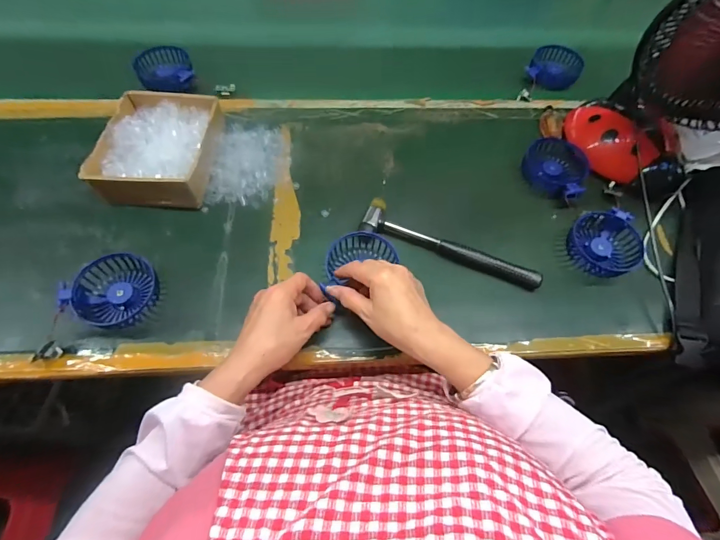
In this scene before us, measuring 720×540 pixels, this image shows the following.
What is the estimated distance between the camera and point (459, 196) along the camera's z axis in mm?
579

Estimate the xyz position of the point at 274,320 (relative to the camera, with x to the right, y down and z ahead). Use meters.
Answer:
(-0.084, 0.049, 0.370)

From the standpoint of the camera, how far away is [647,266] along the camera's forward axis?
0.50 metres

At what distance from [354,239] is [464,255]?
0.14 meters

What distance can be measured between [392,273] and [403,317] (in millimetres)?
47

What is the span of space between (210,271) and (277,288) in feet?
0.47

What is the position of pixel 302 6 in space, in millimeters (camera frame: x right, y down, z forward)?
(-143, -651, 937)

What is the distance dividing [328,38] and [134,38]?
19.29 inches

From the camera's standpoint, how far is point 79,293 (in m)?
0.44

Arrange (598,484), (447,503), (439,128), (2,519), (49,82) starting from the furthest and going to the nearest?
1. (49,82)
2. (2,519)
3. (439,128)
4. (598,484)
5. (447,503)

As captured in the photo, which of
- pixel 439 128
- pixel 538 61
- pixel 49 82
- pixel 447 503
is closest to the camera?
pixel 447 503

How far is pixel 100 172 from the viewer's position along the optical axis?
489mm

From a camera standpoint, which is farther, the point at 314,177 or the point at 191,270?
the point at 314,177

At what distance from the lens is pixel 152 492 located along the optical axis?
0.31m

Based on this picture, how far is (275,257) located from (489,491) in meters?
0.36

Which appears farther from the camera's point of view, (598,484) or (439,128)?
(439,128)

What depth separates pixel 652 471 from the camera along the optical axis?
31.3 centimetres

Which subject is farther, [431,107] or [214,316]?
[431,107]

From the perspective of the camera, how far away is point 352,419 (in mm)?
312

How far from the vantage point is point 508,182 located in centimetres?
57.6

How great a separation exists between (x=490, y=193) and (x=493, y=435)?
0.39 metres

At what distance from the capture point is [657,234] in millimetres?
535

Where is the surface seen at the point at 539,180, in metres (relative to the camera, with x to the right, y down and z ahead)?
(0.264, -0.132, 0.559)
